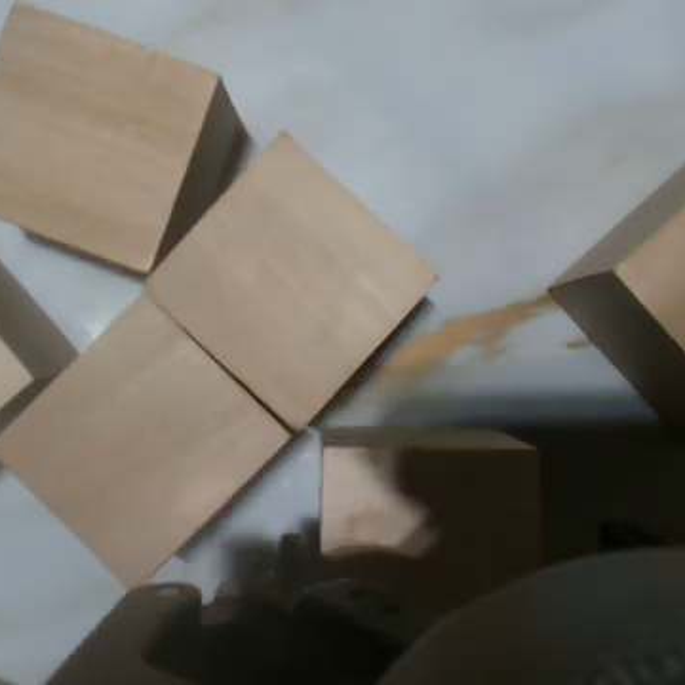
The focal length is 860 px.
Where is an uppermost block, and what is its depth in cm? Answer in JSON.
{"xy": [105, 130], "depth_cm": 19.6}
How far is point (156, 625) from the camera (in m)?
0.115
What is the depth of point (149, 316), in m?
0.197
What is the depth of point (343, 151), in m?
0.242
